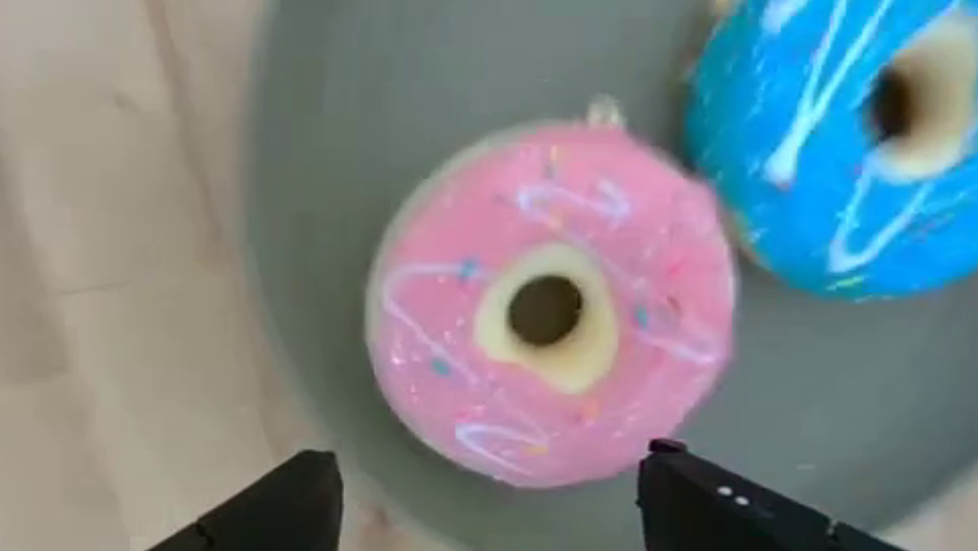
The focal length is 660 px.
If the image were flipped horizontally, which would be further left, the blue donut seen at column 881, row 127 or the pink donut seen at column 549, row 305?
the blue donut
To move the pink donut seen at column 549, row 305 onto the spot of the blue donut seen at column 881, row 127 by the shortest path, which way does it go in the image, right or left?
right
